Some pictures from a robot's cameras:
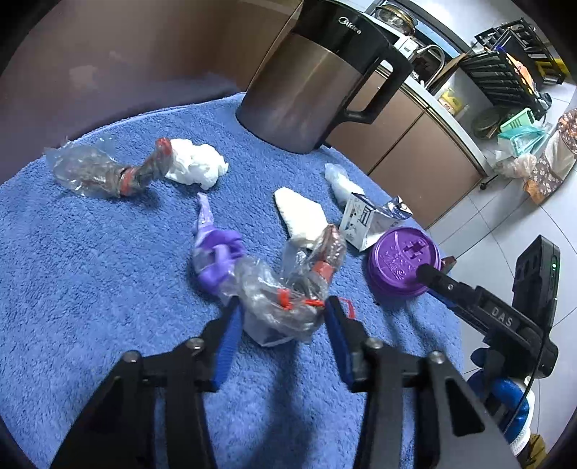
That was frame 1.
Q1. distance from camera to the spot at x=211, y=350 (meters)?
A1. ~0.073 m.

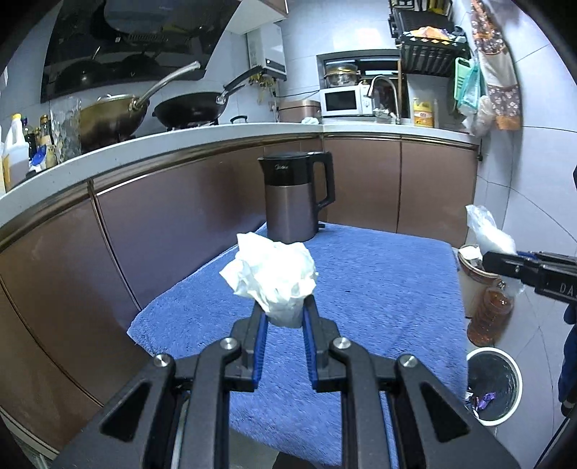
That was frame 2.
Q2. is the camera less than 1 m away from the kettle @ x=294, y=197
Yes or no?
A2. Yes.

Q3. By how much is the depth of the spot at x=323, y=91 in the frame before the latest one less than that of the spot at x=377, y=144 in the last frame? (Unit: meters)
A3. 0.787 m.

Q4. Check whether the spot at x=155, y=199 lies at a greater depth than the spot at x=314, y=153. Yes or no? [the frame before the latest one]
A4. No.

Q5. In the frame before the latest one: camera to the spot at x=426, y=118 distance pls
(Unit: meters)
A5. ~0.718 m.

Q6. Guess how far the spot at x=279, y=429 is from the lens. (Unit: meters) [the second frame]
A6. ~0.193 m.

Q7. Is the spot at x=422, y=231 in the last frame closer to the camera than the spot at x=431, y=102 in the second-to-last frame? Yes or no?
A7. No.

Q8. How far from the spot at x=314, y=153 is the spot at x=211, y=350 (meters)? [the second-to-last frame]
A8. ~0.348 m.

